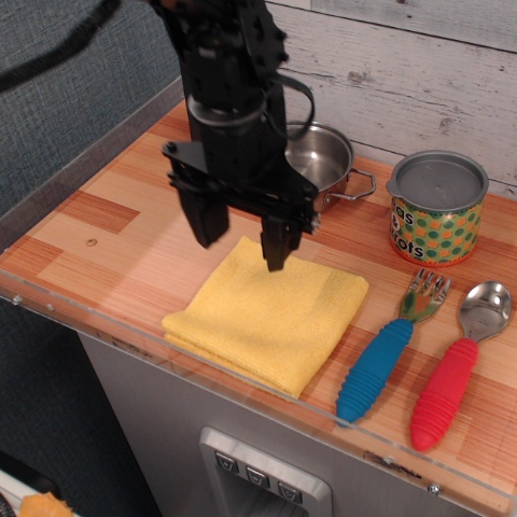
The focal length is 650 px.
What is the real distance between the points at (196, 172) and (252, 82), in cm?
8.1
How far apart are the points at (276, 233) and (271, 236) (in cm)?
0.5
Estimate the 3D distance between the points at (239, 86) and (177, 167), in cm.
9.4
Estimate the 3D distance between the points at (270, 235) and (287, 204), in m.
0.02
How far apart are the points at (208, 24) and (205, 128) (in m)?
0.05
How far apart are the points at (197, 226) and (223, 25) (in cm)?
13.1
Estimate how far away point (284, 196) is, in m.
0.37
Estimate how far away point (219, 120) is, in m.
0.33
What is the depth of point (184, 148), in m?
0.39
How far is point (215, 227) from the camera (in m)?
0.42
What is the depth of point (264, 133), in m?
0.36
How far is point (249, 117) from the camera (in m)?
0.34
